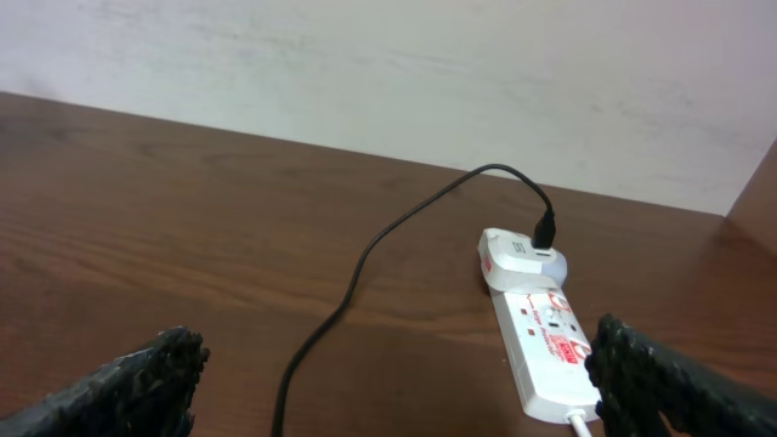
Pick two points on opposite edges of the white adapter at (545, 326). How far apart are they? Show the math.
Physical size ~ 6.3 cm
Opposite edges: (503, 338), (574, 318)
Size in the image = sqrt((574 - 503)**2 + (338 - 318)**2) = 74 px
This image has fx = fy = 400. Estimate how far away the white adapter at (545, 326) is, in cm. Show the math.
Depth = focal length * physical size / size in the image = 400 * 6.3 / 74 = 34.1 cm
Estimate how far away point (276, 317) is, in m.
0.31
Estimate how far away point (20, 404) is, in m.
0.23
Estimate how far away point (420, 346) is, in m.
0.31
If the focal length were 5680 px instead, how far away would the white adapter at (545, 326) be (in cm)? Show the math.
Depth = focal length * physical size / size in the image = 5680 * 6.3 / 74 = 483.6 cm
